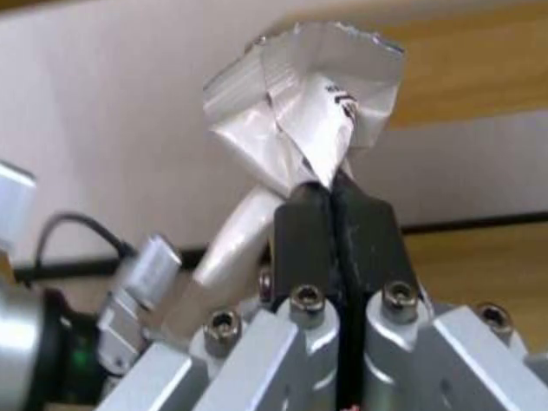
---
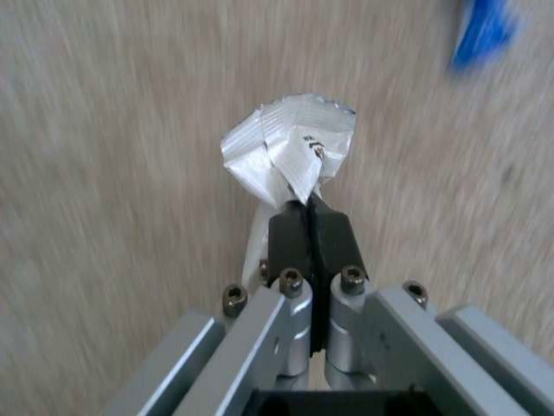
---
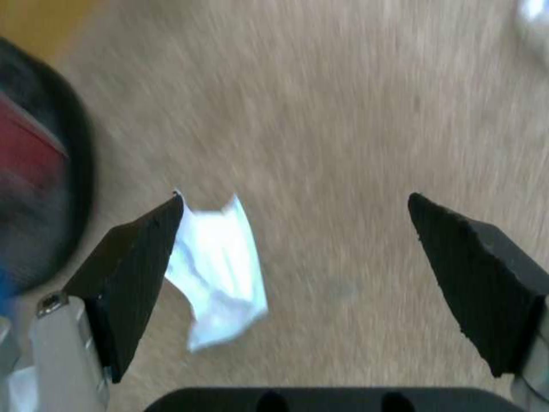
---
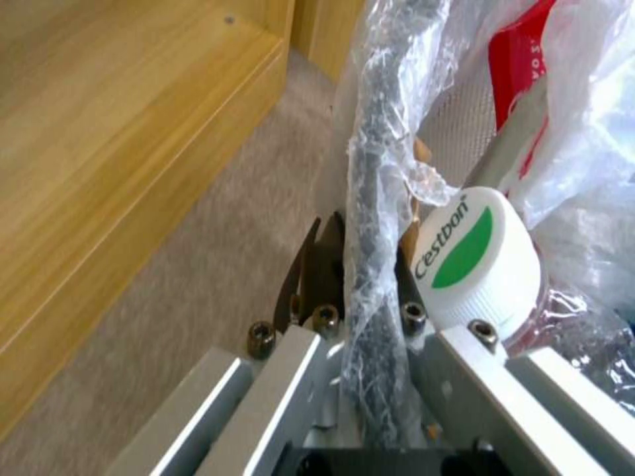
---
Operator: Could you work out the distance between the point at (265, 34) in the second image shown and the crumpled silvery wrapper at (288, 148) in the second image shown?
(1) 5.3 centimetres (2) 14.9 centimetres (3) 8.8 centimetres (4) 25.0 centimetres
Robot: 3
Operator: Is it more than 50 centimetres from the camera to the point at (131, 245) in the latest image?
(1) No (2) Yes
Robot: 1
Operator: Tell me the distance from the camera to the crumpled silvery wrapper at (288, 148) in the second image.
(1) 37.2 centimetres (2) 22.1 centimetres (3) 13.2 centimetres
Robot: 3
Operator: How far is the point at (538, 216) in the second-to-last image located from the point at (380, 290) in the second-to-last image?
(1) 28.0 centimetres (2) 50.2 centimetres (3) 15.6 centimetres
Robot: 3
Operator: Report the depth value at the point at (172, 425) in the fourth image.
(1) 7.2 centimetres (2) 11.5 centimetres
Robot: 1
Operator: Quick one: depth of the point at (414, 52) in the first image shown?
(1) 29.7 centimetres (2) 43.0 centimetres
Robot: 2
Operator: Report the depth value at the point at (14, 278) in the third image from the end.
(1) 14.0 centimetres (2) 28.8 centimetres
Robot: 1
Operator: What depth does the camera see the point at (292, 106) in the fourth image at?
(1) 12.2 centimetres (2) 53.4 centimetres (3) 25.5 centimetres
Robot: 2
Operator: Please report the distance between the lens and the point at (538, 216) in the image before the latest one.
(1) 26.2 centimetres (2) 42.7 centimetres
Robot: 1
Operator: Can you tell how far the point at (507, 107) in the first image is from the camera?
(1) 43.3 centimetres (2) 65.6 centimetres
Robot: 1
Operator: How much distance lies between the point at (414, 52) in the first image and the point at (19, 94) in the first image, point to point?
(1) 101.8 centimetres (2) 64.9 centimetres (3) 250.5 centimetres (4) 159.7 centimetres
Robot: 1
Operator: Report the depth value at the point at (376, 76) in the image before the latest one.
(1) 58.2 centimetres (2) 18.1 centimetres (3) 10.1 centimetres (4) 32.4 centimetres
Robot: 4
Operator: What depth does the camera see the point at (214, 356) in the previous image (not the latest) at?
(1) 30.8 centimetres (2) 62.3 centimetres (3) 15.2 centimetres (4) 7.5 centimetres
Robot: 1
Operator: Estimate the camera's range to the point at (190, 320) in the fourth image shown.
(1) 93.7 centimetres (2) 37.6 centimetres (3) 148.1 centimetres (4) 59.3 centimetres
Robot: 2
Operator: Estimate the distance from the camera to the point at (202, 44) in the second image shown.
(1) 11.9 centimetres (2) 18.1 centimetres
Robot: 2
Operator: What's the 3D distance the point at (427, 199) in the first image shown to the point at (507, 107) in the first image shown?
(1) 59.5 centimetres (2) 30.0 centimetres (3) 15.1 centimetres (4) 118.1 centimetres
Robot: 1
